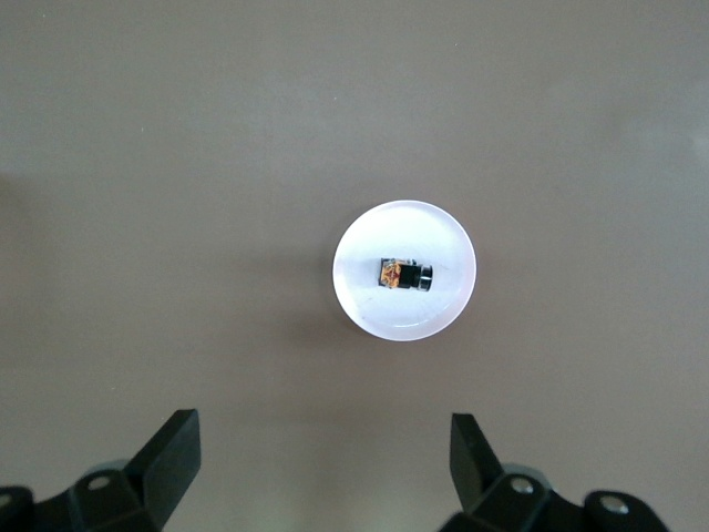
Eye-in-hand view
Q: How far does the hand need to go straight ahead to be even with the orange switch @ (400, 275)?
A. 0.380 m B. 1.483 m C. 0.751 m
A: A
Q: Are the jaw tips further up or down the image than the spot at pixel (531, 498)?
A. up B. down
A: A
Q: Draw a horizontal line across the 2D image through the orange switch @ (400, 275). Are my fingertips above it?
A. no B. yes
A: A
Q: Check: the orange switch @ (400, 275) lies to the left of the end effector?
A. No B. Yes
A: A
